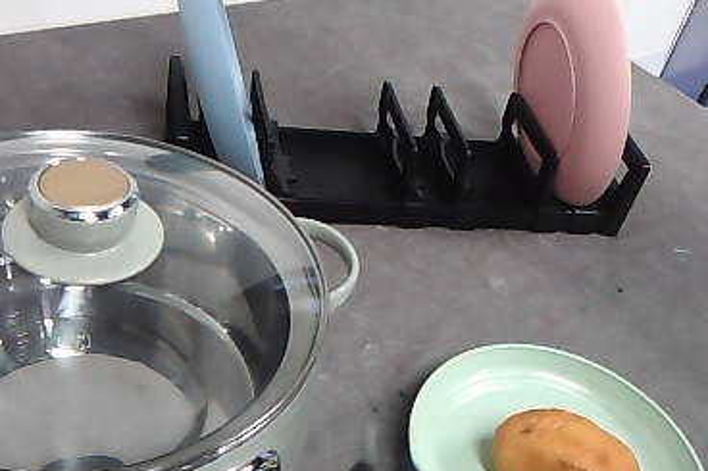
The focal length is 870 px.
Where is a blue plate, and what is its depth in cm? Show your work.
Pixel: (218, 47)
Edge pixels: (185, 66), (238, 54)
Span in pixels = √((238 − 185)² + (66 − 54)²) = 54 px
True span ≈ 3.7 cm
Distance = focal length × true span ÷ span in pixels = 870 × 3.7 ÷ 54 = 59.6 cm
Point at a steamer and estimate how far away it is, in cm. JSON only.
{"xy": [45, 395], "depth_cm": 51.4}
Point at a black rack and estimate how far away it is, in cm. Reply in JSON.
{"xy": [408, 170], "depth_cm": 74.0}
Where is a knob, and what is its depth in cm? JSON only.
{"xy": [85, 200], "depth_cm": 38.4}
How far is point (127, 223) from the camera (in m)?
0.394
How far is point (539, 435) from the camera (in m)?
0.542
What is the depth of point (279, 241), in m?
0.497
